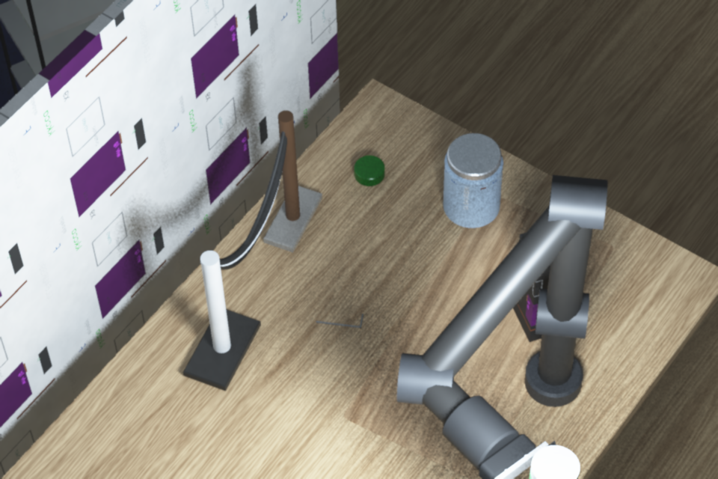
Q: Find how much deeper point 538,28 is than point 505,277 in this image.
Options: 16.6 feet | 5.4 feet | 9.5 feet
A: 5.4 feet
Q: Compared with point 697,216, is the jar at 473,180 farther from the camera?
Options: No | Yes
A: No
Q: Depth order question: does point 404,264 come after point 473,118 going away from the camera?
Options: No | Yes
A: No
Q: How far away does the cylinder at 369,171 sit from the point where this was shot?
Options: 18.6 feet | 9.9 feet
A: 9.9 feet
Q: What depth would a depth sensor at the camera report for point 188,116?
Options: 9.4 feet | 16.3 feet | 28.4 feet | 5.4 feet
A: 9.4 feet
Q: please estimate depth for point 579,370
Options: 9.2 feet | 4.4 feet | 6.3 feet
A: 9.2 feet
